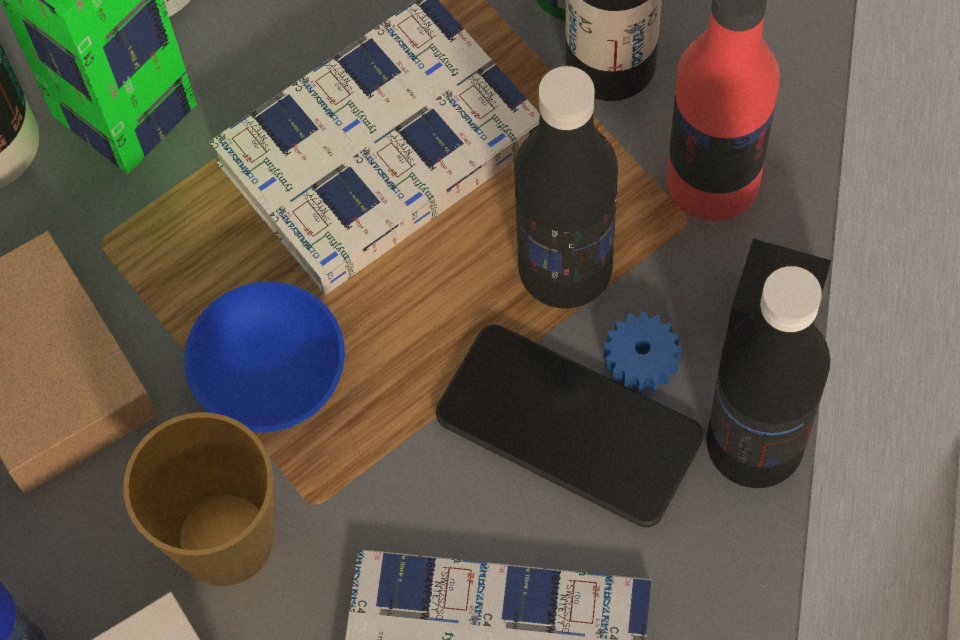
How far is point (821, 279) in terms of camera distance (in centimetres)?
133.9

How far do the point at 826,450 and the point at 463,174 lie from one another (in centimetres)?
102.5

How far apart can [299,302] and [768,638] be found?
0.354m

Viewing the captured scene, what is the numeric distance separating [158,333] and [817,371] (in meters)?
0.431

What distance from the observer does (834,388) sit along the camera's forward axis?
235.0 centimetres

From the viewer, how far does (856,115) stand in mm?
2474

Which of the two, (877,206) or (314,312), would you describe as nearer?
(314,312)

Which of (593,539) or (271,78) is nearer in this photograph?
(593,539)

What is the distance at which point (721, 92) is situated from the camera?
126.9 centimetres

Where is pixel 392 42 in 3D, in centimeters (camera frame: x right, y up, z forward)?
(-5.7, 18.1, 143.6)

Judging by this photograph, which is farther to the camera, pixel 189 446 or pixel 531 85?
pixel 531 85

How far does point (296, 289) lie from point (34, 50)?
217 mm

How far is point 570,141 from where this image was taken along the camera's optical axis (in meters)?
1.211

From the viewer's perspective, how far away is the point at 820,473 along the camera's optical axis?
7.594ft

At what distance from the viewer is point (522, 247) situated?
1342mm

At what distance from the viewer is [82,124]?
1.416m

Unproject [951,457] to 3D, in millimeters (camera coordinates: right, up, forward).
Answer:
(495, -144, 2317)
